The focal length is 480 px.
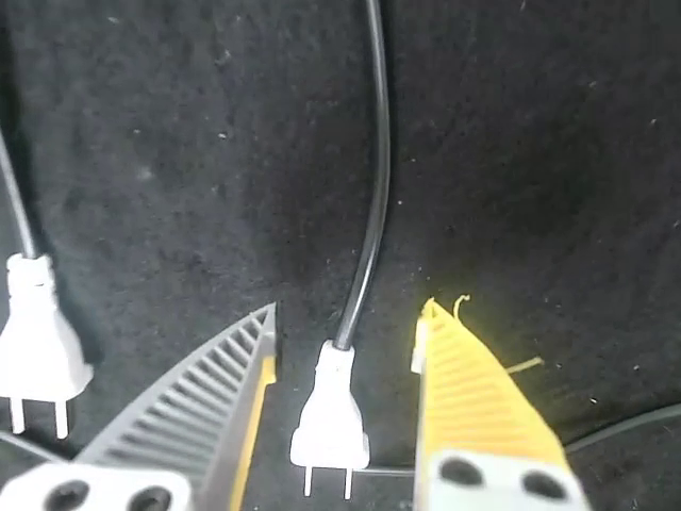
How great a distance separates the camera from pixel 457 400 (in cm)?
9.1

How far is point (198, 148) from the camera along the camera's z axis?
0.365ft

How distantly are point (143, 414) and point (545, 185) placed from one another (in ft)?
0.33

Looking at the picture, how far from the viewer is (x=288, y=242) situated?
0.399 ft

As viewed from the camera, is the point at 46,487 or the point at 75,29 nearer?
the point at 46,487

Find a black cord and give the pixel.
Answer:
(376, 192)

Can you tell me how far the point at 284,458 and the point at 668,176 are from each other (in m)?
0.13

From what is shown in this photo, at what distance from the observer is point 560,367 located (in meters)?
0.14

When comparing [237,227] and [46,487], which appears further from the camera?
[237,227]

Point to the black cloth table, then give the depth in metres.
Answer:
(512, 128), 0.112 metres

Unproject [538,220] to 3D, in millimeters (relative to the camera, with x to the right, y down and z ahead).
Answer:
(53, -7, 122)

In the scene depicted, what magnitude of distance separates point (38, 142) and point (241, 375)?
0.228 ft

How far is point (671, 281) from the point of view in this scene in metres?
0.13

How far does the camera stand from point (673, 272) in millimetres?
129

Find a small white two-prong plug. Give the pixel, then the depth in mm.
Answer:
[330,421], 137 mm

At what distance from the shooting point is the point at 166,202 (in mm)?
116

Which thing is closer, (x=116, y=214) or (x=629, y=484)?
(x=116, y=214)

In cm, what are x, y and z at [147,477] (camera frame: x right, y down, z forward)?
(-2.6, 3.3, 7.0)

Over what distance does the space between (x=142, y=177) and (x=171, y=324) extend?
4.1cm

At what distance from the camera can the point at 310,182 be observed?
0.12 metres
